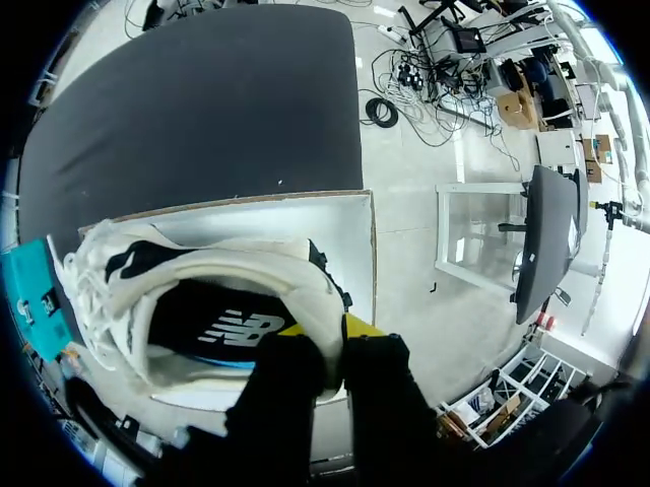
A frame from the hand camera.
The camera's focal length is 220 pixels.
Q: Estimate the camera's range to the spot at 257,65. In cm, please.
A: Somewhere near 23.5 centimetres.
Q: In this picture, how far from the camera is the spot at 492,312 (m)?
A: Maybe 1.733 metres.
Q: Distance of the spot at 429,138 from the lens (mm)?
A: About 1170 millimetres from the camera.
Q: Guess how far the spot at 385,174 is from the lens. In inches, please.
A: Its depth is about 44.8 inches.
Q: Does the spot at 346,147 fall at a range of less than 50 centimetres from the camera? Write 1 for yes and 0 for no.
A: 1
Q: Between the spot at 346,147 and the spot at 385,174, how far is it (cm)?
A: I'd say 92.1 centimetres.
